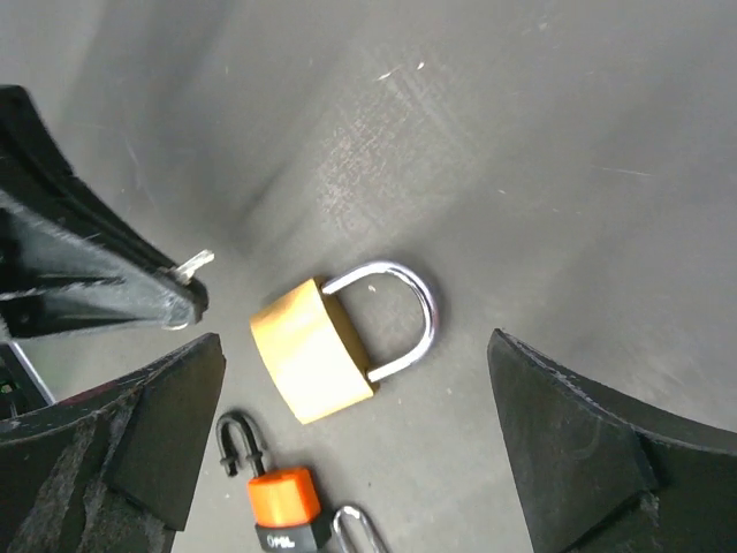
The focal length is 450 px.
For lining up with the orange-and-black padlock located at (293,523), which lateral direction is correct for the gripper?
=> left
Is the bigger padlock located at (308,342) past the 0.049m mark from the gripper's fingertips when measured in a straight line? Yes or no?
=> Yes
